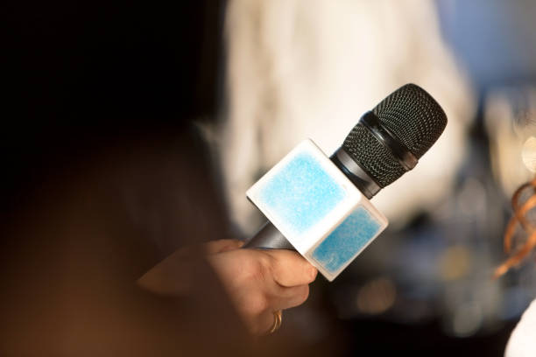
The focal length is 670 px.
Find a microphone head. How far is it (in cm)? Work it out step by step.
Location: (404, 129)
Edge pixels: (361, 167), (433, 98)
Size in pixels = sqrt((433 - 361)^2 + (167 - 98)^2) = 100 px
Physical size ≈ 7.4 cm
Distance from the camera = focal length * physical size / size in pixels = 670 * 7.4 / 100 = 49.6 cm
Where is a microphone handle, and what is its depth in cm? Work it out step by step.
Location: (269, 239)
Edge pixels: (250, 239), (295, 248)
Size in pixels = sqrt((295 - 250)^2 + (248 - 239)^2) = 46 px
Physical size ≈ 3.5 cm
Distance from the camera = focal length * physical size / size in pixels = 670 * 3.5 / 46 = 51.0 cm
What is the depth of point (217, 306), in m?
0.46
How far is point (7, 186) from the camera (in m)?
0.64
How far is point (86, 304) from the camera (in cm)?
43.8
